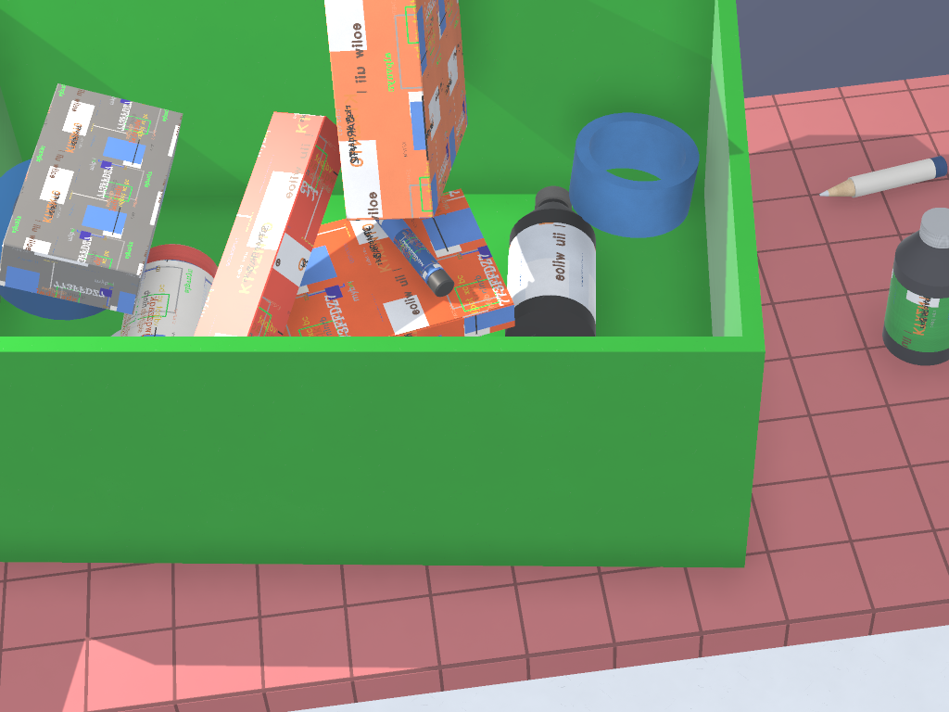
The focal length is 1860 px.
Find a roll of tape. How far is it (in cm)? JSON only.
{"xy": [639, 152], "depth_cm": 149.9}
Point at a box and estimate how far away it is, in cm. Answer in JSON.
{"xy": [273, 229], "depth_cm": 125.0}
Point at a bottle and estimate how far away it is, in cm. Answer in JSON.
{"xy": [552, 270], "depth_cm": 140.9}
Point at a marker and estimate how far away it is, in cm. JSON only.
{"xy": [418, 256], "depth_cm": 129.3}
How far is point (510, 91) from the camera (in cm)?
149.2
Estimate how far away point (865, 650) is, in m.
2.20
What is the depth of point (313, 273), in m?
1.31
